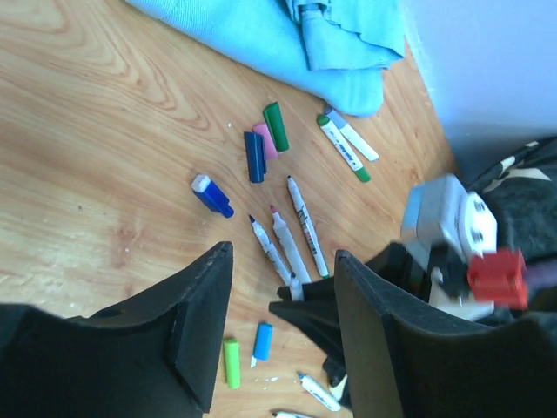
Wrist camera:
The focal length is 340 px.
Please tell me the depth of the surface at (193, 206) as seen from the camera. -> 0.246 m
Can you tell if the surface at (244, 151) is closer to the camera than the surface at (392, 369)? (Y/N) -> N
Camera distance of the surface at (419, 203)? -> 0.171 m
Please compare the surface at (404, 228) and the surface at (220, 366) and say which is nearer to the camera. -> the surface at (404, 228)
